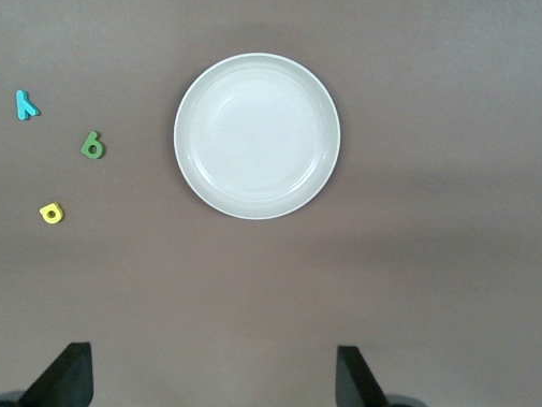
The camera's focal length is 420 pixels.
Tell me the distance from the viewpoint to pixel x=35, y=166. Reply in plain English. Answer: I'd say 51.4 centimeters.
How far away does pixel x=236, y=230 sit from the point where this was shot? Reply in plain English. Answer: 55.1 centimeters.
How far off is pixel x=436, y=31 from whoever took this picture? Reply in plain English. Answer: The camera is 49.6 centimeters from pixel x=436, y=31.
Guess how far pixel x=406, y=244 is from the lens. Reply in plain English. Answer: About 56.7 centimeters.
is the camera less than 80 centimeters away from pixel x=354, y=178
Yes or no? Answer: yes
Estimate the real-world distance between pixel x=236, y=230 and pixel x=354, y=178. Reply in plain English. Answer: ~16.7 centimeters
